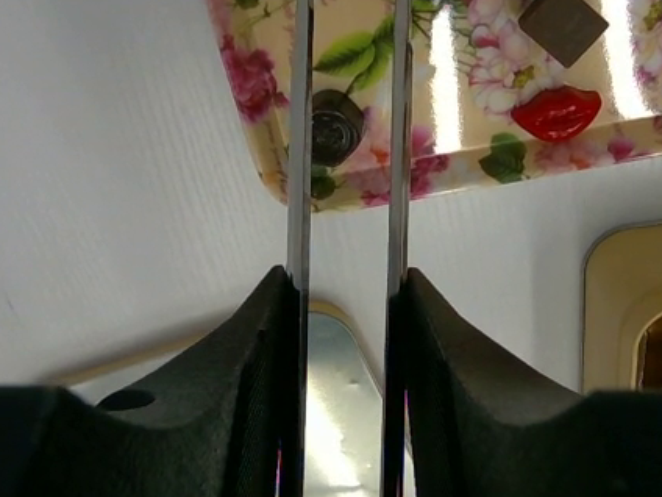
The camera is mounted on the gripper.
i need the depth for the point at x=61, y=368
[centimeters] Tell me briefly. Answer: 32.0 centimeters.
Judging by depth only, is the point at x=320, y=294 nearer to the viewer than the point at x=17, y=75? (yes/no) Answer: no
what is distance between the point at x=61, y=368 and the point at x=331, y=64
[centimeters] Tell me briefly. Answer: 20.9 centimeters
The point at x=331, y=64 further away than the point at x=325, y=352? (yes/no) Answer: no
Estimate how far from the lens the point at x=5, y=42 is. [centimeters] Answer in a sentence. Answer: It's about 23.8 centimeters away.
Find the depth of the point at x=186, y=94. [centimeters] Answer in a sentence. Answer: The depth is 24.3 centimeters.
